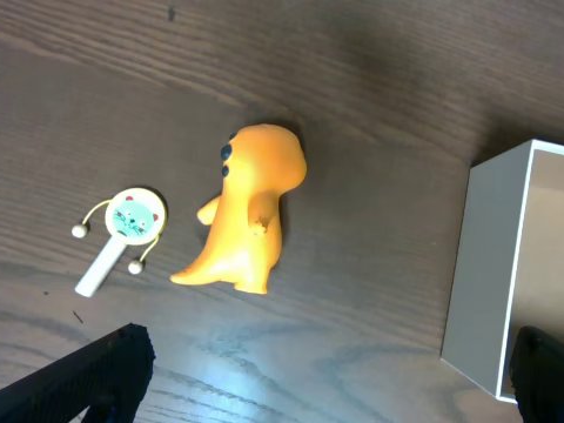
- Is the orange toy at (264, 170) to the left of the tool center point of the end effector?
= Yes.
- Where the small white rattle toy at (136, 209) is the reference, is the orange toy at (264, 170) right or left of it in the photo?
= right
